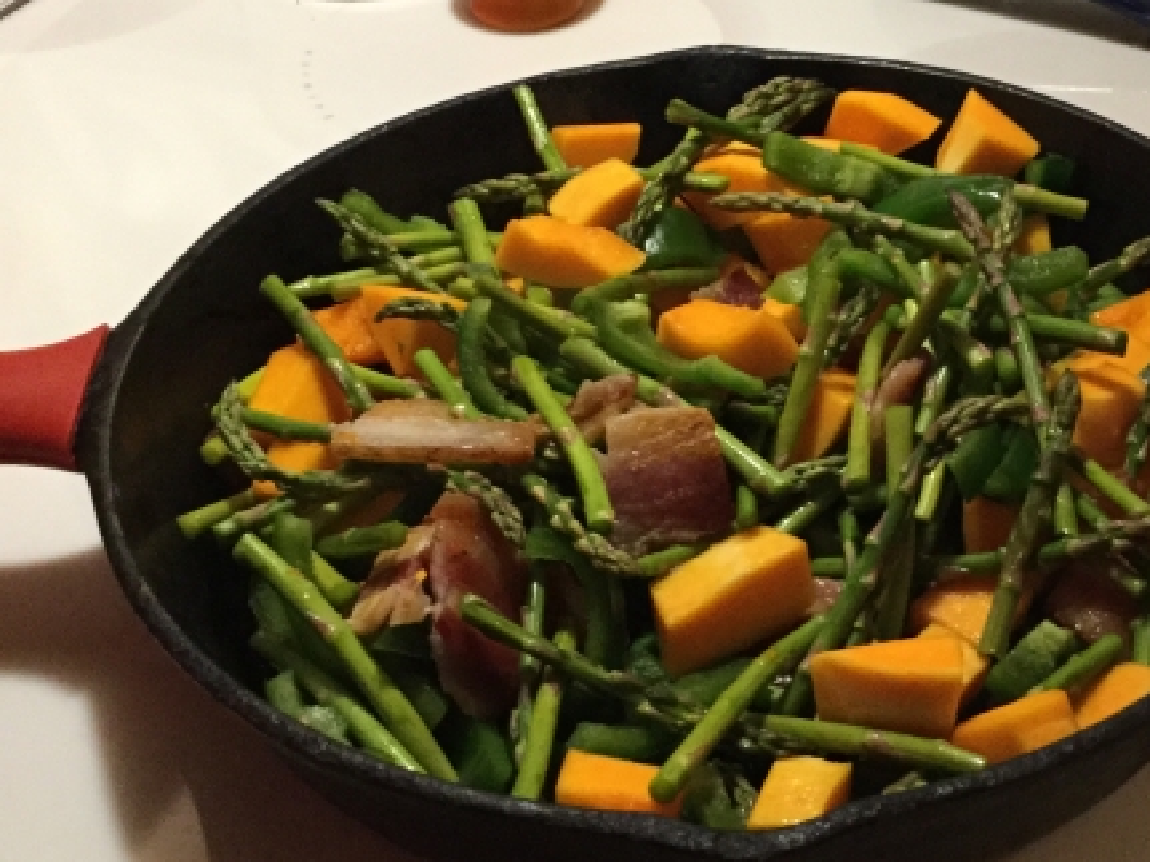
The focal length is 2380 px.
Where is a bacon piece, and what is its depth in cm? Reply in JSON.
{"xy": [473, 575], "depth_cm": 55.0}
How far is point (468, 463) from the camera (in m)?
0.565
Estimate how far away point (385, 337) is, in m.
0.616
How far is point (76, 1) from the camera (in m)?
0.814
